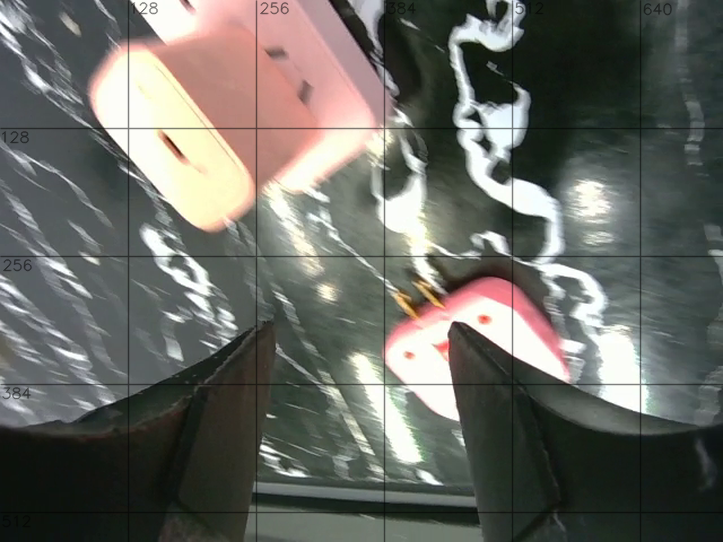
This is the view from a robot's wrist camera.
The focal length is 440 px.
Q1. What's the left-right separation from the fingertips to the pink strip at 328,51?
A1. Left 0.8 centimetres.

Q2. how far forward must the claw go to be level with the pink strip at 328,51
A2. 4.5 centimetres.

